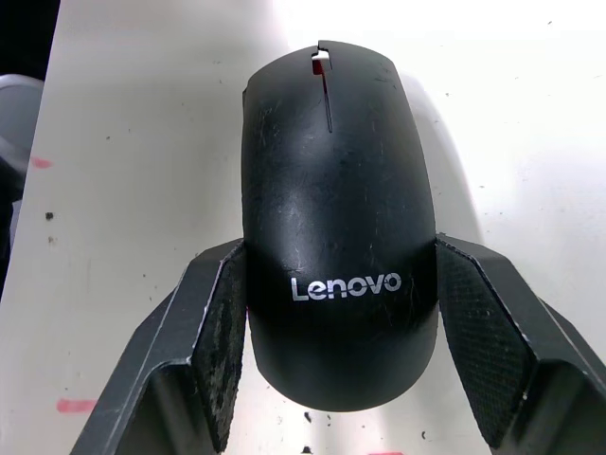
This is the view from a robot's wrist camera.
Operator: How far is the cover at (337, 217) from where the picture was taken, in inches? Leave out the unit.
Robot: 3.4
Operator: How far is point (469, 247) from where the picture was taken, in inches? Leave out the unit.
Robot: 3.2
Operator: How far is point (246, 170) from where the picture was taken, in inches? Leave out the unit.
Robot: 4.2
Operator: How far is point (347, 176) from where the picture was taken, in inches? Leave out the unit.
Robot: 3.6
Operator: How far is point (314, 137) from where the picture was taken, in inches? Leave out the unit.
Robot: 3.8
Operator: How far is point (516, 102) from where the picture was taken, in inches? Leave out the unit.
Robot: 6.1
